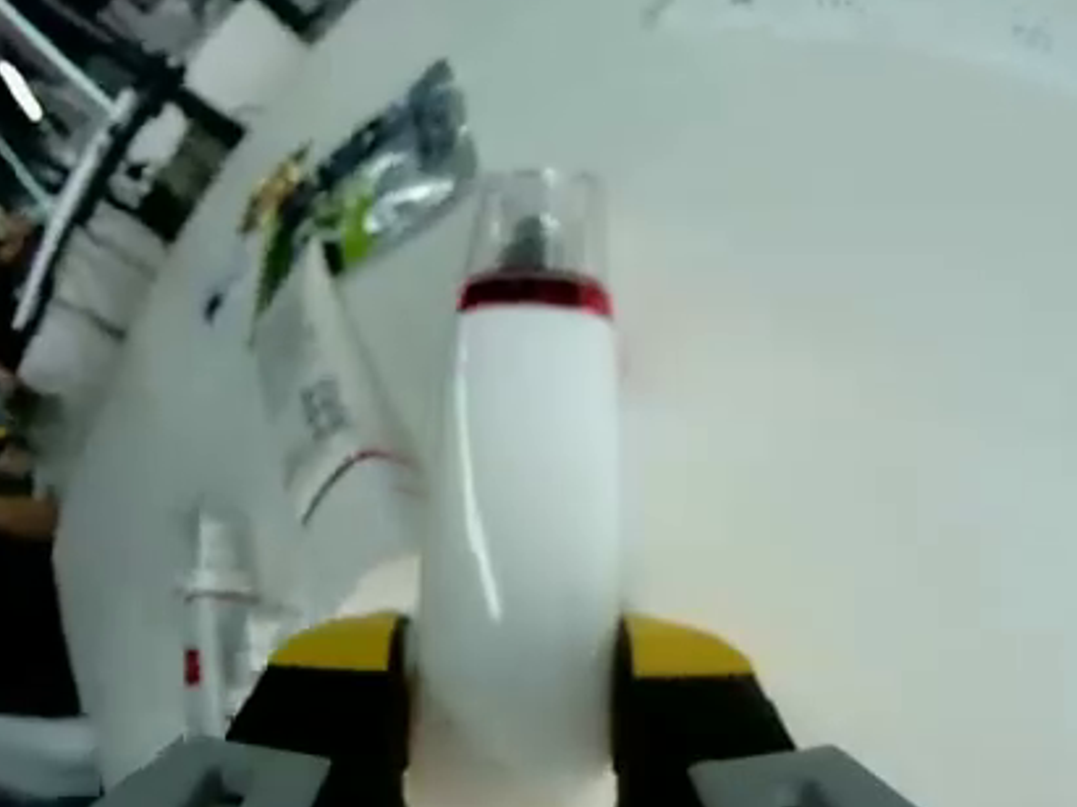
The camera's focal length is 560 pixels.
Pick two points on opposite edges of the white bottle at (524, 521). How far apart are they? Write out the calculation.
Actual size ≈ 3.7 cm
Edges: (428, 518), (622, 526)
Size in pixels = sqrt((622 - 428)^2 + (526 - 518)^2) = 194 px
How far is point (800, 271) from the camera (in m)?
0.131
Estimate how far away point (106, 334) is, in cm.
148.9
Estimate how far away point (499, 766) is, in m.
0.078
